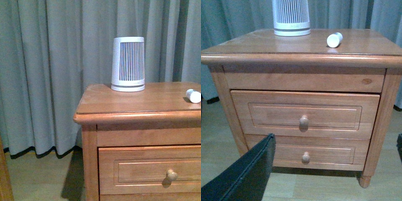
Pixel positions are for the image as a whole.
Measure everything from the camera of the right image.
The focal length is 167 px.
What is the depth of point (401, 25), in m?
0.802
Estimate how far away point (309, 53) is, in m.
0.357
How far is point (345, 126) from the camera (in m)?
0.463
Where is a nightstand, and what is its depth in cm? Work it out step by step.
Location: (305, 84)
Opposite edges: (210, 71), (390, 114)
Apparent span = sqrt((390 - 210)**2 + (114 - 71)**2) = 185 px
True span ~ 46.3 cm
Distance from the camera = focal length * true span / apparent span = 167 * 46.3 / 185 = 41.8 cm
